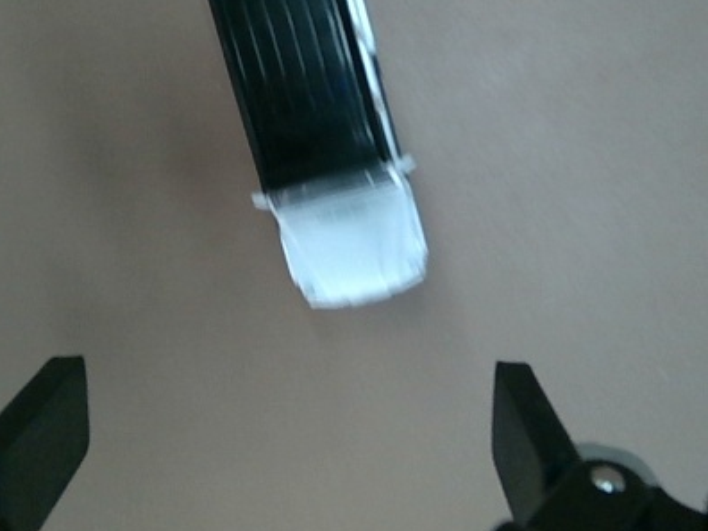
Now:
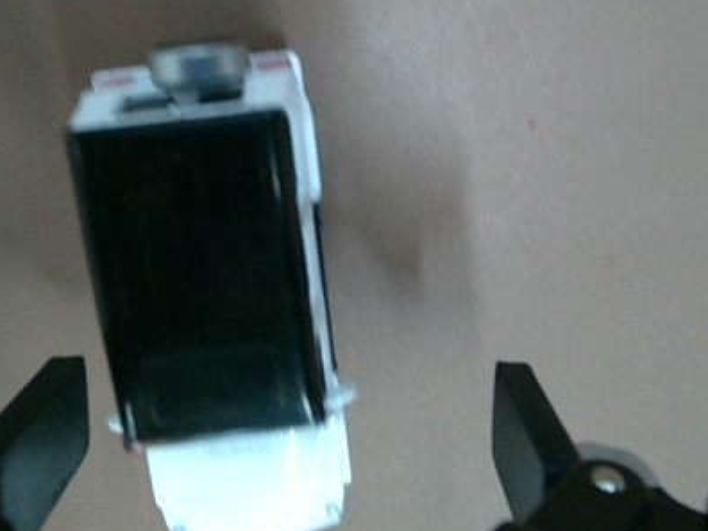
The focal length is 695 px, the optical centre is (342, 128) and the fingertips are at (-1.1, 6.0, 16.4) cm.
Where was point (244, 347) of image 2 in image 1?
[330, 115]
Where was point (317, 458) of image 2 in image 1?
[394, 216]
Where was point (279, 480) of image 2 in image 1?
[371, 238]
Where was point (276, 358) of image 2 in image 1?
[351, 121]
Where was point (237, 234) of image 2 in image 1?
[315, 41]
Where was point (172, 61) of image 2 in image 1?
out of view
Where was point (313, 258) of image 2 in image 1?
[369, 65]
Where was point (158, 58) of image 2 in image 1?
out of view
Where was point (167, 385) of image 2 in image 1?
[285, 144]
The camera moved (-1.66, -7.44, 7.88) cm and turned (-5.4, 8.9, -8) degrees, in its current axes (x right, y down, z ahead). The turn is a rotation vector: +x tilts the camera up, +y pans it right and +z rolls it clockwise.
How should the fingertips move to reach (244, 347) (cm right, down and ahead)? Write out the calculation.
In image 1: (330, 115)
Lens distortion: small
Without the rotation = (330, 115) rotated by (5.4, -8.9, 8) degrees = (227, 39)
Shift in y = 39 - 347 = -308 px
Pixels from centre = 39 - 128 = -89 px
Depth = (focal length * move down - pixels from centre * move ahead) / shift = (695 * (-7.44) - (-89) * 7.88) / (-308) = (-5170.8 - (-701.32)) / (-308) = -4469.48 / (-308) = 14.5 cm
Right of the camera = (x - centre x) * depth / focal length = (244 - 342) * 14.5 / 695 = -2.0 cm
Down from the camera = (y - centre y) * depth / focal length = (347 - 128) * 14.5 / 695 = 4.6 cm
From the fingertips = (right, down, depth) - fingertips = (-2.0, 4.6, 14.5) - (-1.1, 6.0, 16.4) = (-0.9, -1.4, -1.9) cm
Is that point where the fingertips would close? maybe
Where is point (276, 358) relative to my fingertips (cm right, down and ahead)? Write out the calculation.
In image 1: (351, 121)
Lens distortion: small
Without the rotation = (351, 121) rotated by (5.4, -8.9, 8) degrees = (248, 49)
Shift in y = 49 - 358 = -309 px
Pixels from centre = 49 - 128 = -79 px
Depth = (focal length * move down - pixels from centre * move ahead) / shift = (695 * (-7.44) - (-79) * 7.88) / (-309) = (-5170.8 - (-622.52)) / (-309) = -4548.28 / (-309) = 14.7 cm
Right of the camera = (x - centre x) * depth / focal length = (276 - 342) * 14.7 / 695 = -1.4 cm
Down from the camera = (y - centre y) * depth / focal length = (358 - 128) * 14.7 / 695 = 4.9 cm
From the fingertips = (right, down, depth) - fingertips = (-1.4, 4.9, 14.7) - (-1.1, 6.0, 16.4) = (-0.3, -1.1, -1.7) cm
Is that point where the fingertips would close? maybe
